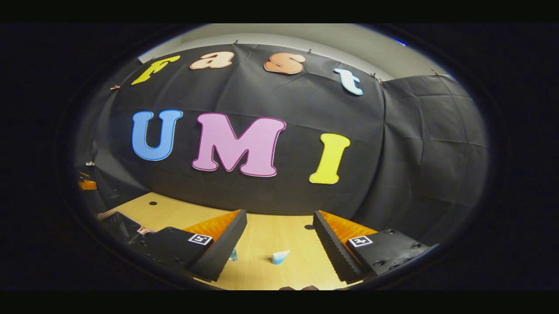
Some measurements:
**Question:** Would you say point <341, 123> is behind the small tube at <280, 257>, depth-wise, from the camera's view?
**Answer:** Yes

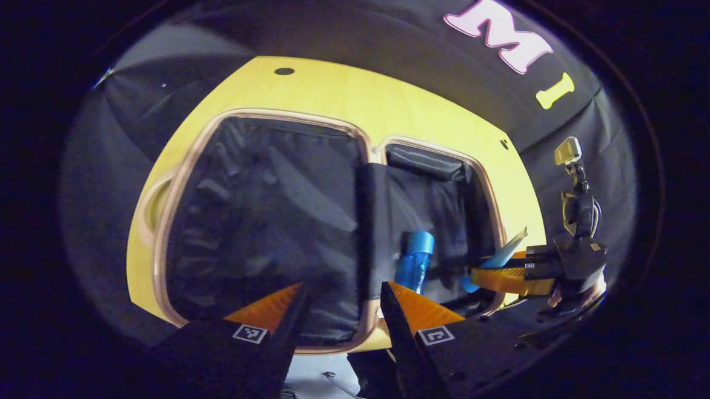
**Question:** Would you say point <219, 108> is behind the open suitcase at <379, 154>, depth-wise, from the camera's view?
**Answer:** Yes

